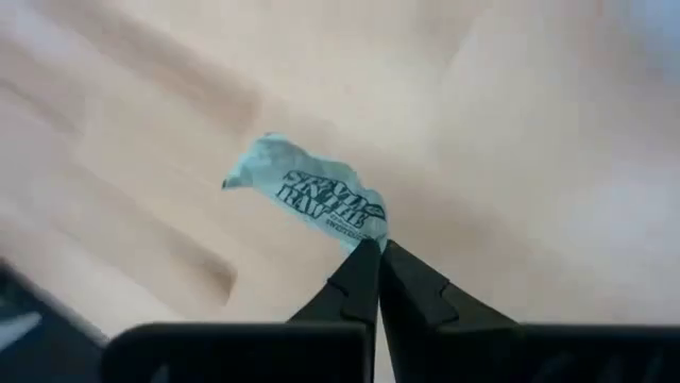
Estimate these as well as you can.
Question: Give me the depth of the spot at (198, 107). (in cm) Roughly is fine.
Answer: The camera is 17 centimetres from the spot at (198, 107).

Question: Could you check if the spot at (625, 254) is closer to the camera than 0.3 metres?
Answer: yep

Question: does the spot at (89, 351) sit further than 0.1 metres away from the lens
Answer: yep

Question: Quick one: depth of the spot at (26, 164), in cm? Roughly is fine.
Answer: 20 centimetres, roughly.

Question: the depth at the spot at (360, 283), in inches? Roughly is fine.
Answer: It's about 3 inches away.

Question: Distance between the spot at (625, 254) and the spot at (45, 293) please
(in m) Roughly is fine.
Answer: 0.31 metres or so.

